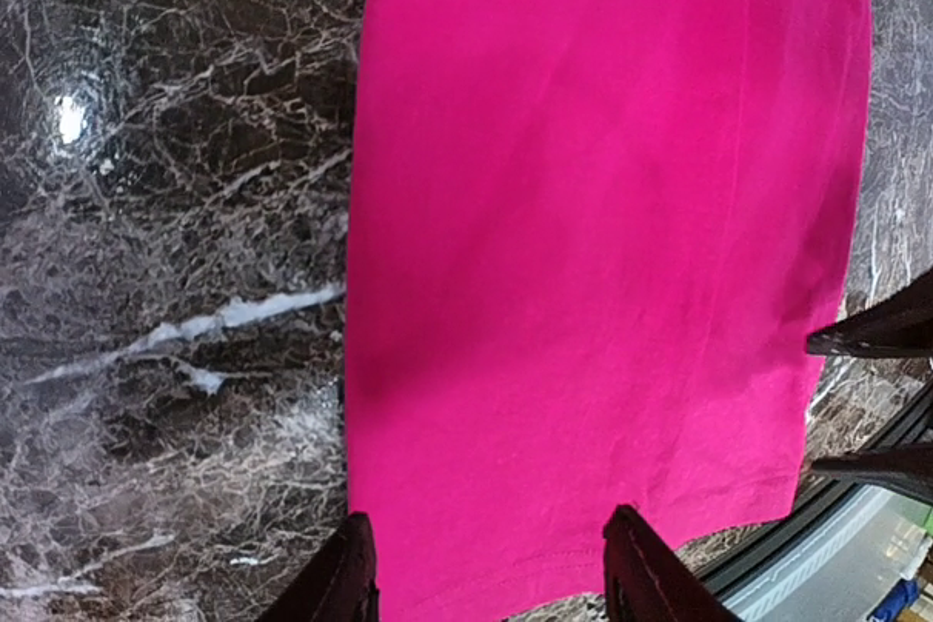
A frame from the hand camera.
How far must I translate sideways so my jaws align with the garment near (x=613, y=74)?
right by 3.3 centimeters
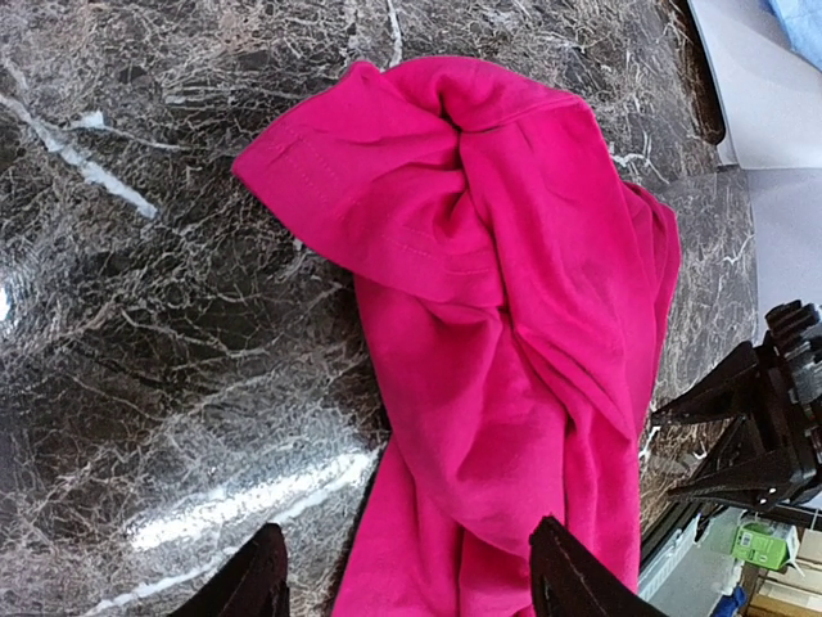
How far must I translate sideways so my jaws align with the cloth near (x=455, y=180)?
right by 1.8 centimeters
